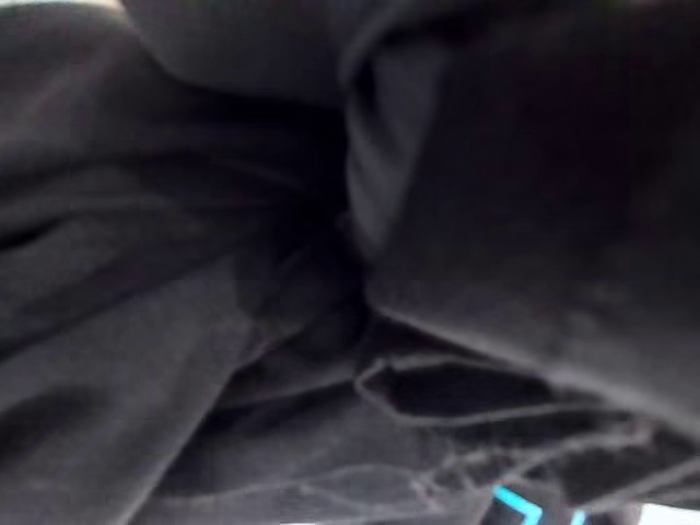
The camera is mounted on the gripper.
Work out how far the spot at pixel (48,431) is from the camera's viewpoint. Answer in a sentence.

From where the picture was taken, the spot at pixel (48,431) is about 6.4 cm away.

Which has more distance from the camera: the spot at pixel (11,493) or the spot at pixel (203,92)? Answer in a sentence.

Between the spot at pixel (203,92) and the spot at pixel (11,493), the more distant from the lens is the spot at pixel (203,92).

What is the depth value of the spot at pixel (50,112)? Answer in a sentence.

The distance from the camera to the spot at pixel (50,112) comes out to 7.9 cm.

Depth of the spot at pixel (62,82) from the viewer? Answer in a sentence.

From the viewpoint of this photo, the spot at pixel (62,82) is 7.8 cm away.

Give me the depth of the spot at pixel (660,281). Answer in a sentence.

Seen from the camera, the spot at pixel (660,281) lies at a depth of 5.3 cm.

